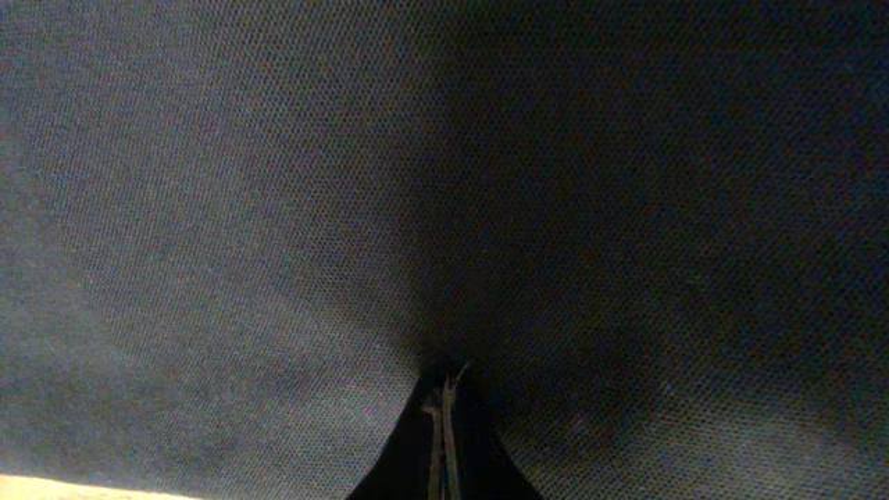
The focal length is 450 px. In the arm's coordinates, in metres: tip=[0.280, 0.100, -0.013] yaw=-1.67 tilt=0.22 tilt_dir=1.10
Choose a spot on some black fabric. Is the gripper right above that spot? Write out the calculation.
Black fabric: at (341, 192)
Going straight down, the gripper lands at: (439, 413)
Offset right in the picture ≈ -0.020 m
Offset up in the picture ≈ 0.046 m
Picture right, in the arm's axes = (cos(yaw), sin(yaw)) = (cos(-1.67), sin(-1.67)) = (-0.099, -0.995)
Picture up, in the arm's axes = (-sin(yaw), cos(yaw)) = (0.995, -0.099)
Move = offset right × picture right + offset up × picture up = -0.020 × (-0.099, -0.995) + 0.046 × (0.995, -0.099) = (0.048, 0.015) m
Target = tip + move = (0.280, 0.100) + (0.048, 0.015) = (0.328, 0.115) m
Length of the move = √(0.048² + 0.015²) = 0.050 m
Lined up (within 0.02 m)? 0.050 ≥ 0.02, so no
